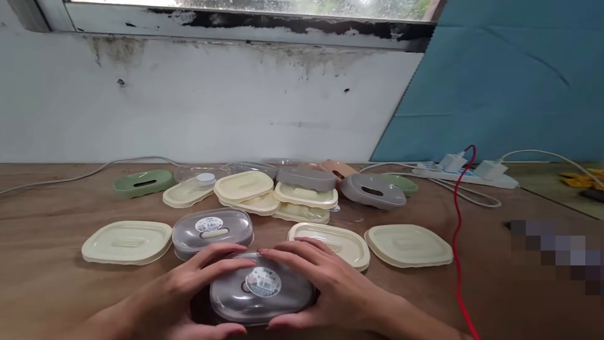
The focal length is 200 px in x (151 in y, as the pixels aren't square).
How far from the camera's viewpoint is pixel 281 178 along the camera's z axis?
1.504 feet

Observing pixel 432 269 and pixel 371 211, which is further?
pixel 371 211

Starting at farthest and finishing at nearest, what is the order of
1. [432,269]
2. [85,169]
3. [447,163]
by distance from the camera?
1. [447,163]
2. [85,169]
3. [432,269]

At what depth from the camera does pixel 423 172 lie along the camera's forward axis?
0.706 metres

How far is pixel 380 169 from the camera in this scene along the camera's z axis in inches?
28.81

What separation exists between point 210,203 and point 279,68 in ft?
1.492

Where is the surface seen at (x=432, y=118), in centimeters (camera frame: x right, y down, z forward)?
(38.3, -20.7, 68.5)

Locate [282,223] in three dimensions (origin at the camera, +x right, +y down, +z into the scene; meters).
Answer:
(-0.042, 0.141, 0.405)

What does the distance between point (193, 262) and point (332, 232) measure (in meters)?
0.248

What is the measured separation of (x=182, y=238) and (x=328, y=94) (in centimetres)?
54.8

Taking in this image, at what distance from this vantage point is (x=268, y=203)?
1.367 ft

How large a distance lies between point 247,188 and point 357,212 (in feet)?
0.825

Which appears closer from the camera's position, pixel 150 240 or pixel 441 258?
pixel 150 240

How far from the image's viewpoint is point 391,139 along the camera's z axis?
0.698 m

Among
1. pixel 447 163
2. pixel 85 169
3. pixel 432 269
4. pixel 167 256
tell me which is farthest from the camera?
pixel 447 163

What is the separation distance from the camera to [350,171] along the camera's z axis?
0.593 meters

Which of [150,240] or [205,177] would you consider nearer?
[150,240]

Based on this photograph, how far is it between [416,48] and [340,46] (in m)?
0.196

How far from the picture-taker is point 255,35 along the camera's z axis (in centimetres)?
43.1

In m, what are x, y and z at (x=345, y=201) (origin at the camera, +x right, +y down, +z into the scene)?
(0.095, 0.096, 0.494)

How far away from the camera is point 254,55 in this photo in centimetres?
42.5

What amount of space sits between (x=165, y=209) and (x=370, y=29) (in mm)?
729

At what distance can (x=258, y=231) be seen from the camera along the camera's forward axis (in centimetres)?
37.6
